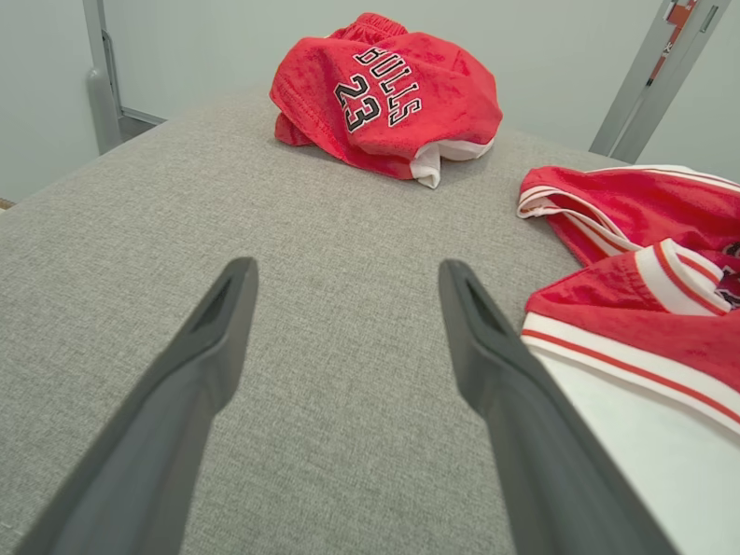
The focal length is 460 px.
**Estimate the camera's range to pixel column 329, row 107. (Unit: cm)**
I'd estimate 33.3 cm.

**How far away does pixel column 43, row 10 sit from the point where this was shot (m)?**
Its depth is about 0.569 m.

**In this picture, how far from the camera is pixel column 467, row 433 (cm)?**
About 20.6 cm.

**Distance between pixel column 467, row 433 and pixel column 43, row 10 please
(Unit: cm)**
approx 76.0 cm

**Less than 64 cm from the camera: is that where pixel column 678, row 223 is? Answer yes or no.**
Yes.

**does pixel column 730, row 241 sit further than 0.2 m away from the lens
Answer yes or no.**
Yes.

